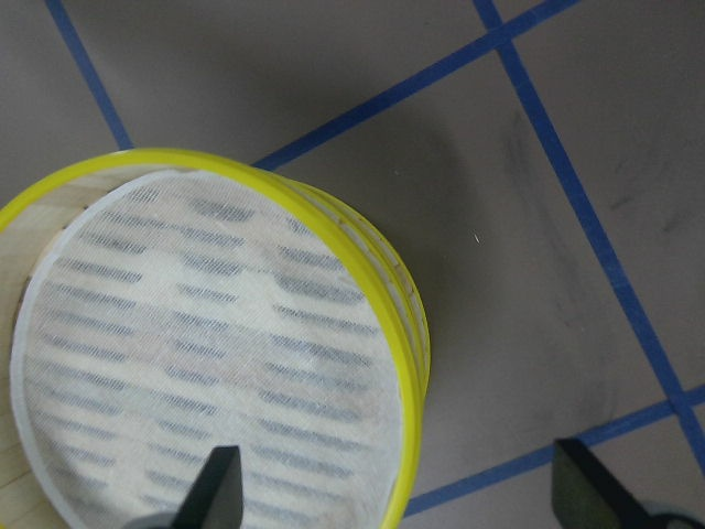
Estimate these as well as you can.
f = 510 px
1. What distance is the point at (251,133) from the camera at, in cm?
32.5 centimetres
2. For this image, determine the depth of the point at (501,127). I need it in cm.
29.9 centimetres
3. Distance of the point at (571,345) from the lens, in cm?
30.1 centimetres
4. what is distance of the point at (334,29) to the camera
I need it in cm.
31.1 centimetres
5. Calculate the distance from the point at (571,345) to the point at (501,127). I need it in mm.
135 millimetres
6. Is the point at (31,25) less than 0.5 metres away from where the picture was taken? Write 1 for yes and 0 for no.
1
